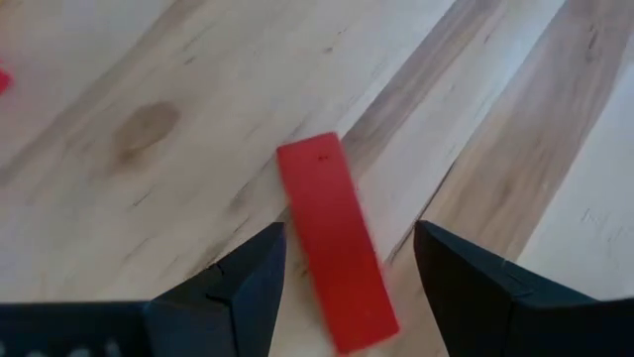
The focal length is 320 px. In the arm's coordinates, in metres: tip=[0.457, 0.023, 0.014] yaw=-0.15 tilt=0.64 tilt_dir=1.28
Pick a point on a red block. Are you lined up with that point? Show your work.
Red block: at (332, 241)
Spot straight below the gripper: (350, 236)
Offset right in the image: about -0.006 m
Offset up in the image: about -0.002 m
Image right, in the arm's axes = (cos(yaw), sin(yaw)) = (cos(-0.15), sin(-0.15)) = (0.989, -0.149)
Image up, in the arm's axes = (-sin(yaw), cos(yaw)) = (0.149, 0.989)
Move = offset right * image right + offset up * image up = -0.006 * (0.989, -0.149) + (-0.002) * (0.149, 0.989) = (-0.006, -0.001) m
Target = tip + move = (0.457, 0.023) + (-0.006, -0.001) = (0.451, 0.022) m
Distance to move = sqrt((-0.006)^2 + (-0.001)^2) = 0.006 m
Lined up (within 0.02 m)? 0.006 < 0.02, so yes
